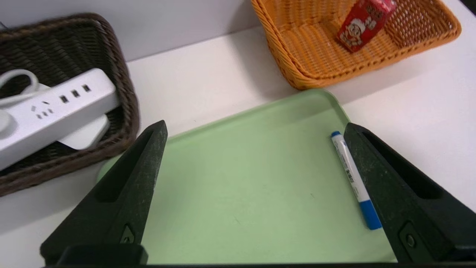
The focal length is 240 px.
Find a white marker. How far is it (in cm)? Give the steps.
Pixel: (372, 222)
Edges: (334, 131), (376, 229)
Apparent span = √((376 − 334)² + (229 − 131)²) = 107 px
True span ≈ 14.4 cm
Depth = focal length × true span ÷ apparent span = 240 × 14.4 ÷ 107 = 32.3 cm
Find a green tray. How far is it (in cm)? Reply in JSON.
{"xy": [255, 204], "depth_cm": 33.2}
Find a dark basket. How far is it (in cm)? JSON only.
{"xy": [61, 47], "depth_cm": 32.4}
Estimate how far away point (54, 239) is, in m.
0.063
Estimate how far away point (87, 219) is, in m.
0.068
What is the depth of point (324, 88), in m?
0.419
